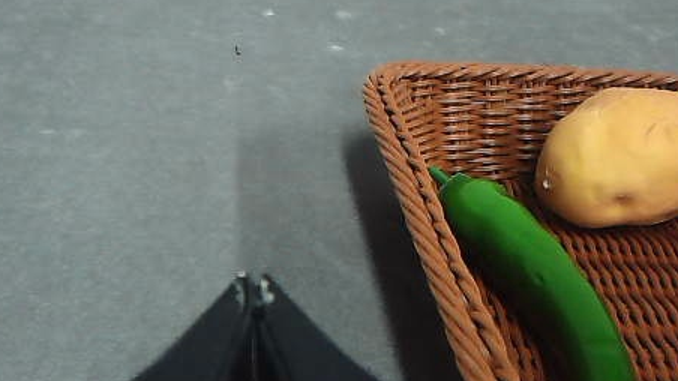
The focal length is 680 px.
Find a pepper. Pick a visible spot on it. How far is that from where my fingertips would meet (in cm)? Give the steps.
Where the fingertips would meet: at (254, 297), depth ≈ 13.3 cm
Pepper: at (528, 267), depth ≈ 26.2 cm
Forward = object depth − fingertip depth = 26.2 − 13.3 = 12.9 cm
Right of the fingertips ≈ 10.5 cm
Down from the fingertips ≈ 1.5 cm
Distance = √(forward² + right² + down²) = √(12.9² + 10.5² + 1.5²) = 16.7 cm
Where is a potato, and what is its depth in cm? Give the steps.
Position in the image: (635, 155)
Edge pixels: (628, 89), (628, 224)
Span in pixels = 224 − 89 = 135 px
True span ≈ 6.3 cm
Distance = focal length × true span / span in pixels = 680 × 6.3 / 135 = 31.7 cm
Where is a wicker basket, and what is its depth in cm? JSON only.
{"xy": [477, 120], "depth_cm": 36.2}
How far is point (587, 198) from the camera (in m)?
0.301
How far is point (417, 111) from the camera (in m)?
0.353
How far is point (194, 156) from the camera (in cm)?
38.3
